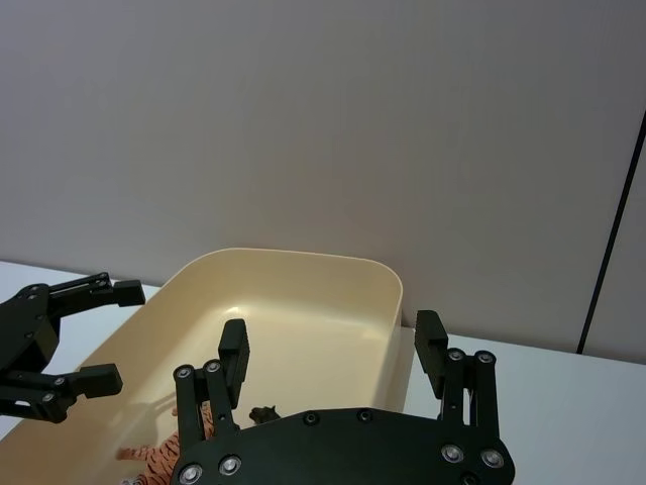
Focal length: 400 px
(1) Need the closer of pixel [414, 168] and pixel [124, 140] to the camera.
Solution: Pixel [414, 168]
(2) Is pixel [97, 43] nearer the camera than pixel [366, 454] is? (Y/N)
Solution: N
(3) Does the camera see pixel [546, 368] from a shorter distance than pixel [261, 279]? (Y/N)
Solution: Y
